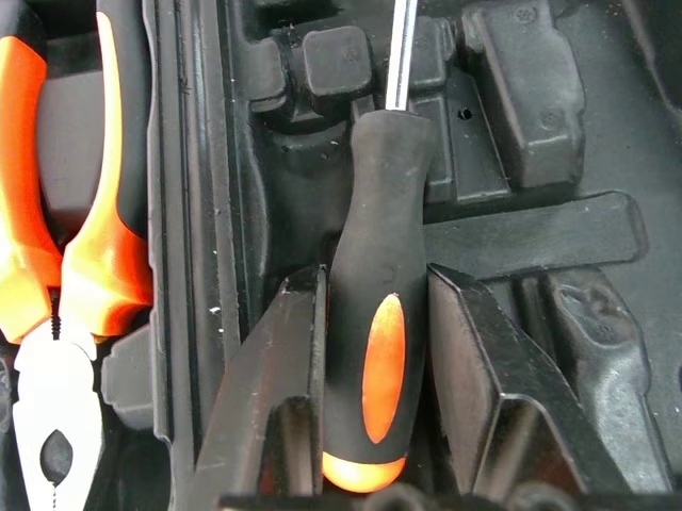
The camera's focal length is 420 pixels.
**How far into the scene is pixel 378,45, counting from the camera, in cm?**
11.0 centimeters.

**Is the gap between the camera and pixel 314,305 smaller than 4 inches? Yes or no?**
Yes.

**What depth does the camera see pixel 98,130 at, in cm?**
11.4 centimeters.

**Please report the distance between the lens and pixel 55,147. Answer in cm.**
11.5 centimeters.

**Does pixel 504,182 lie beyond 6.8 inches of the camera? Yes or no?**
No.

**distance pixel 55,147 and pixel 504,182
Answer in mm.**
120 millimeters.

